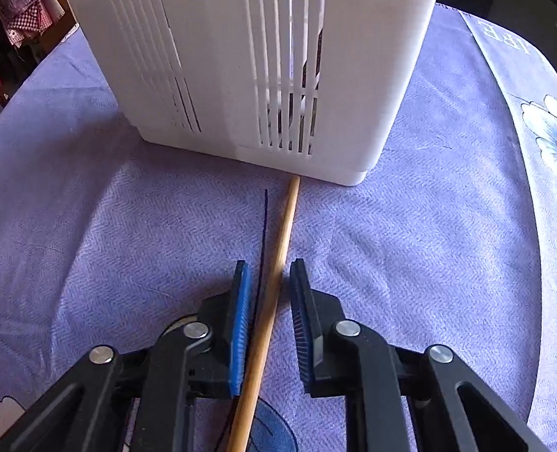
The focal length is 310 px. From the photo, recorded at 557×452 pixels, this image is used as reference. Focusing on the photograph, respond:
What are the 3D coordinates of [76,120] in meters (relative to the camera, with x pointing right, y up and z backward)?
(-0.147, 0.074, -0.177)

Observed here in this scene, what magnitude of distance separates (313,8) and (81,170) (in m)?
0.160

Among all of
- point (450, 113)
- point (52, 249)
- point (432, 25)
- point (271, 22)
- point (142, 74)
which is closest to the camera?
point (271, 22)

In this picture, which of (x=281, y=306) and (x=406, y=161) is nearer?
(x=281, y=306)

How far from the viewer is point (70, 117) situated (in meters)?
0.178

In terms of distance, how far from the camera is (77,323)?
118mm

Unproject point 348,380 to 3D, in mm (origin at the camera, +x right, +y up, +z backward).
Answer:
(18, -40, -70)

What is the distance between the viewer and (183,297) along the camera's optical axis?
0.415 ft

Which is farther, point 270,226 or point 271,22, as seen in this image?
point 270,226

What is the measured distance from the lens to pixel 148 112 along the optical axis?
0.135 metres

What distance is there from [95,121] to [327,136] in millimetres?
161

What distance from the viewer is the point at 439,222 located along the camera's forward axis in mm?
141

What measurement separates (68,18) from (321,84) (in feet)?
4.065

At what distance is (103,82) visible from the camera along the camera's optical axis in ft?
0.637

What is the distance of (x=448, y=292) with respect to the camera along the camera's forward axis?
12.5cm

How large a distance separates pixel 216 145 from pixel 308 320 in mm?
97

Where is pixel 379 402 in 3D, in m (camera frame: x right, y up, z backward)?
(0.022, -0.039, -0.056)

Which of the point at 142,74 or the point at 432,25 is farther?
the point at 432,25

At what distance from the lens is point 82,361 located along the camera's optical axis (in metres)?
0.063

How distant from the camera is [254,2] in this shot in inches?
2.75

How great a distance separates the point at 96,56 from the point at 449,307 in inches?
7.78

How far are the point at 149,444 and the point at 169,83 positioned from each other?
12.4 cm

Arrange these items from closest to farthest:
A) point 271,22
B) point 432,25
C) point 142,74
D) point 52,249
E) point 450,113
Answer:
point 271,22
point 142,74
point 52,249
point 450,113
point 432,25
